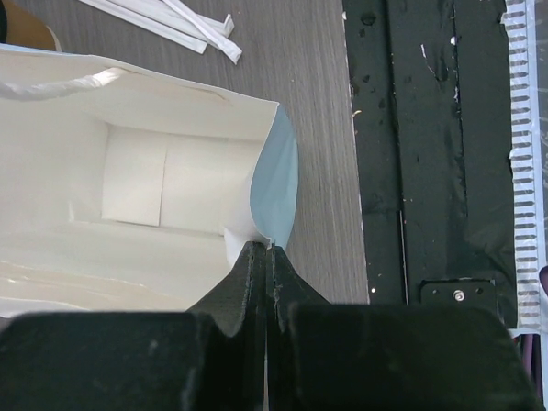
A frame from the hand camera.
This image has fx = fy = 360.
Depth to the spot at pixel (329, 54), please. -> 36.8 cm
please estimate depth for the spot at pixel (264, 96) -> 38.5 cm
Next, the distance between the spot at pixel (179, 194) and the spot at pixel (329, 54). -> 21.4 cm
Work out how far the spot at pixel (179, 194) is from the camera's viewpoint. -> 38.6 cm
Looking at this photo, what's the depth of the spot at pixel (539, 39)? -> 33.0 cm
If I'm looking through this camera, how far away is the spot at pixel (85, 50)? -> 41.9 cm
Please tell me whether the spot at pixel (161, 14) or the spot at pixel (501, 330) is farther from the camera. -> The spot at pixel (161, 14)
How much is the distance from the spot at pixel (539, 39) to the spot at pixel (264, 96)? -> 26.2 cm
